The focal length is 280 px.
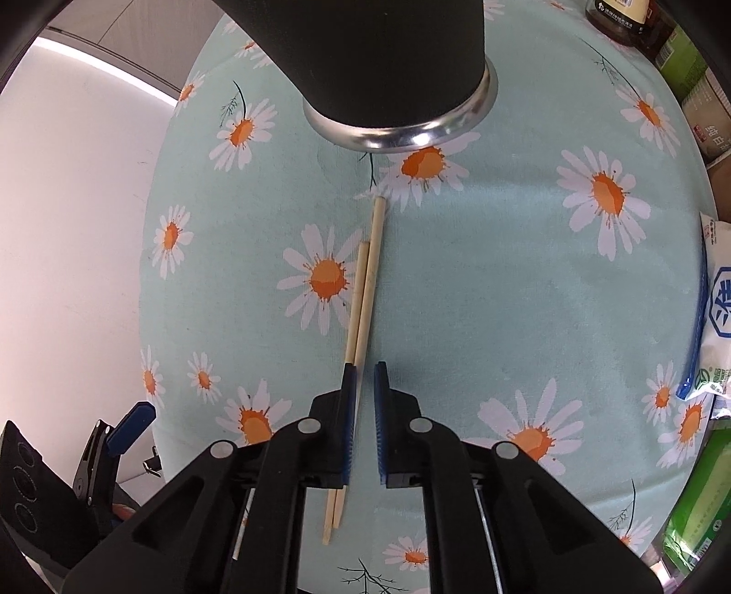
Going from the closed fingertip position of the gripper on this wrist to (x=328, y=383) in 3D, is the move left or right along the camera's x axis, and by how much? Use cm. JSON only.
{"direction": "left", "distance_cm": 1.9}

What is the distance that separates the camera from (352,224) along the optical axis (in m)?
0.136

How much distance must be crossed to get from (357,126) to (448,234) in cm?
7.4

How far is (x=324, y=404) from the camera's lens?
94mm

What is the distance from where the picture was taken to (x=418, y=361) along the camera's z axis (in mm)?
126

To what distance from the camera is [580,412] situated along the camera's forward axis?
9.9cm

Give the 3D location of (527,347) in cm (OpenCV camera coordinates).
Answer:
(7.4, 2.0, 11.0)

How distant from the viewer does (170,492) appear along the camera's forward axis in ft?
0.152

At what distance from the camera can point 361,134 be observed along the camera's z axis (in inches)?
5.01

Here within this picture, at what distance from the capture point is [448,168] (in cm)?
12.1

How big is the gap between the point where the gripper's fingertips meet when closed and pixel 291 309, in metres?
0.054

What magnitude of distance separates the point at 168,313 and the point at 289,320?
0.120 m

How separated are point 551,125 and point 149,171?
1.591 meters

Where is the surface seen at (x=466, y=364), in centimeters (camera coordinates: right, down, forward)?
(4.7, 2.8, 11.9)

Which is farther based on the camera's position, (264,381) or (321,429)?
(264,381)

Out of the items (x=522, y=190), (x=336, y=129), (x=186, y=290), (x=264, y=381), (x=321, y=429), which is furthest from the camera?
(x=186, y=290)

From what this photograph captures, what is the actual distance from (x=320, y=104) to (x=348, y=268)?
0.289 feet

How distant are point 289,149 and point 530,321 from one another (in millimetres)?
162

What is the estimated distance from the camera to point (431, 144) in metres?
0.123

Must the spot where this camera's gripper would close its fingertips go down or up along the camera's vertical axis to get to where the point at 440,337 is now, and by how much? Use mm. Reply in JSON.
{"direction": "up", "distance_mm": 21}

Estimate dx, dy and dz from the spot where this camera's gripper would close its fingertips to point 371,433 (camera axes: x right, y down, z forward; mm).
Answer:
(3, 30, 3)

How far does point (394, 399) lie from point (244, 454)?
2.16 inches

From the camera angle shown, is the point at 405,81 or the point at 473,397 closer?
the point at 405,81

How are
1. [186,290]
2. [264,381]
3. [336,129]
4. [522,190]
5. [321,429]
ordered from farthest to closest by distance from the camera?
1. [186,290]
2. [264,381]
3. [336,129]
4. [522,190]
5. [321,429]

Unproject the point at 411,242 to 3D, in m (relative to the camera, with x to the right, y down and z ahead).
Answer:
(0.023, -0.028, 0.127)

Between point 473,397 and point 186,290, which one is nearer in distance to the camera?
point 473,397

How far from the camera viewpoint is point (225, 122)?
0.170m
